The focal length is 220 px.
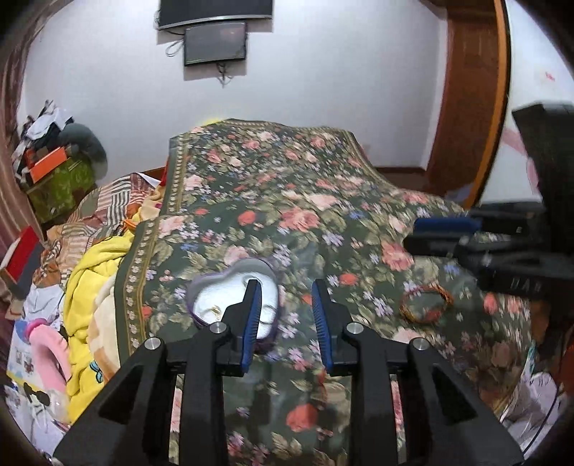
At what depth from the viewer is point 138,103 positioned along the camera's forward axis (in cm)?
103.8

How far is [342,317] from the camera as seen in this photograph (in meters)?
0.087

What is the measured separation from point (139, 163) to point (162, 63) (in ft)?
2.429

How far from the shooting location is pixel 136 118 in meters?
1.093

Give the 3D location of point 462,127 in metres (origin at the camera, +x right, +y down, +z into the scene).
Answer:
(1.563, -0.926, 1.337)

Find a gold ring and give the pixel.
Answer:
(214,310)

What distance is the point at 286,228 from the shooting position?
31.0cm

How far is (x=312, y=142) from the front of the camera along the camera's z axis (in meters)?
0.791

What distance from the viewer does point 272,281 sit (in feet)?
0.752

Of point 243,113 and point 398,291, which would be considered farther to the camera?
point 243,113

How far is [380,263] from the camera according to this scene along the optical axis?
0.968 feet

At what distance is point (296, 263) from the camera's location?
0.283 meters

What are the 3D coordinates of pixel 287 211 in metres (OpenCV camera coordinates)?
(0.000, -0.030, 0.340)

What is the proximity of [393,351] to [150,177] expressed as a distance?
1.050 m

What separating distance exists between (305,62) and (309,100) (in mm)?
299

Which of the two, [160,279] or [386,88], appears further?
[386,88]

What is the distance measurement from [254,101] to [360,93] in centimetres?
84.9

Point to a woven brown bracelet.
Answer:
(426, 303)
